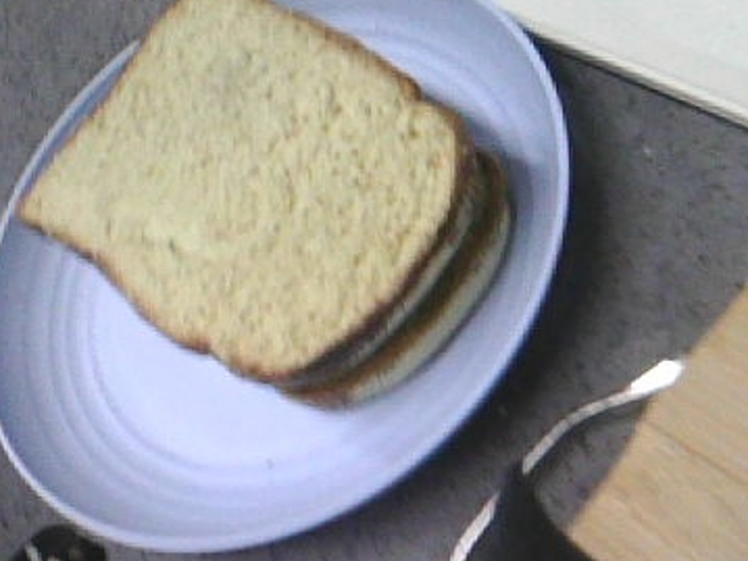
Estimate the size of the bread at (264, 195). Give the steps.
True size ≈ 10.6 cm
Edge pixels: (163, 331), (371, 52)
Size in pixels = √((371 - 163)² + (331 - 52)²) = 348 px
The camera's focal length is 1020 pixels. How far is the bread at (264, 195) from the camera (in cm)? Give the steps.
Depth = focal length · true size / size in pixels = 1020 · 10.6 / 348 = 31.1 cm
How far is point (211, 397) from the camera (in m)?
0.360
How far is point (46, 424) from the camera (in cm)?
37.4
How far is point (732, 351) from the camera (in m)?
0.266
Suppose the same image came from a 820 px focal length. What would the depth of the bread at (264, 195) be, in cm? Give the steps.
Depth = focal length · true size / size in pixels = 820 · 10.6 / 348 = 25.0 cm
